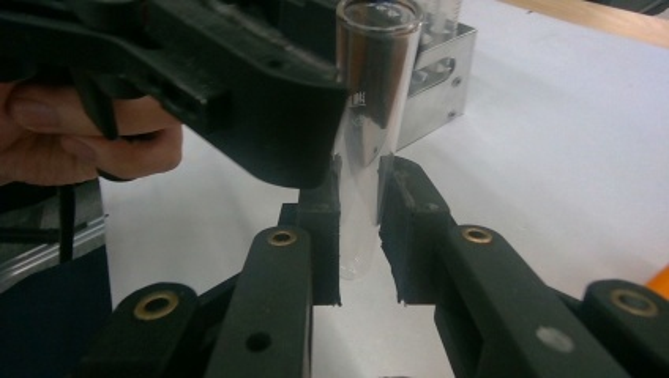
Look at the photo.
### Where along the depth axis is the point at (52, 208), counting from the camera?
Roughly 47.2 inches.

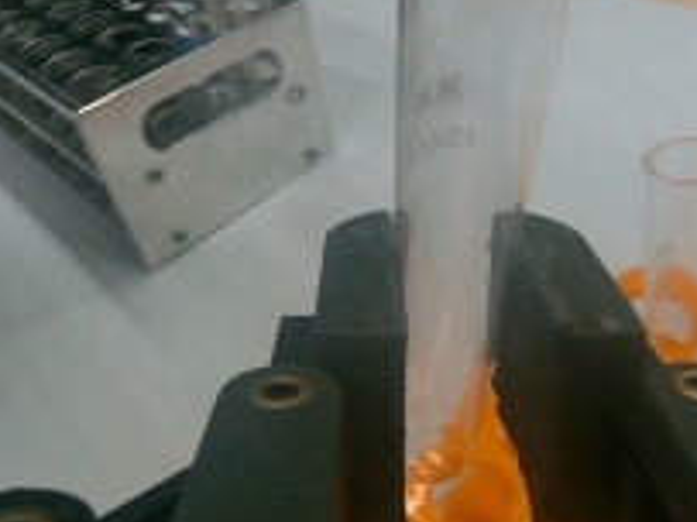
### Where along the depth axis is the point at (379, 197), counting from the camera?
Roughly 12.5 inches.

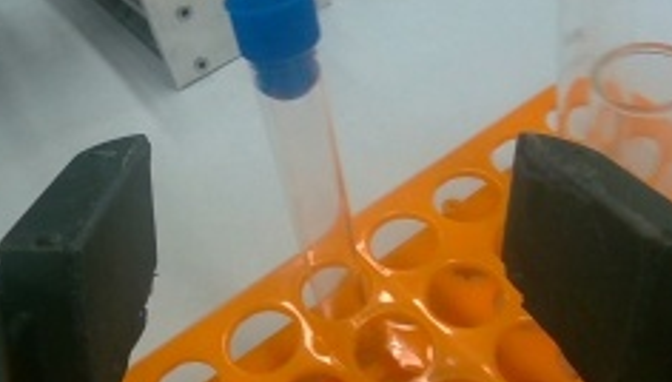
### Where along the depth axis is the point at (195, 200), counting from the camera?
Roughly 10.2 inches.

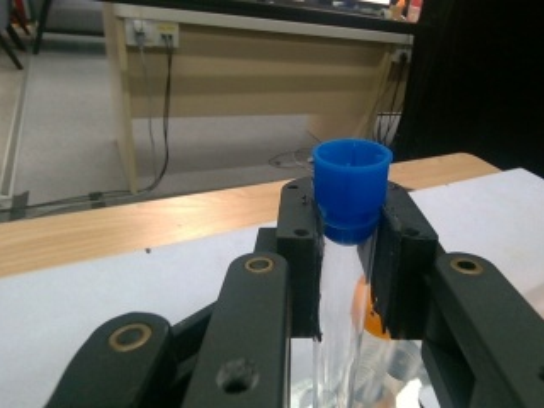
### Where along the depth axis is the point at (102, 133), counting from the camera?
Roughly 82.8 inches.

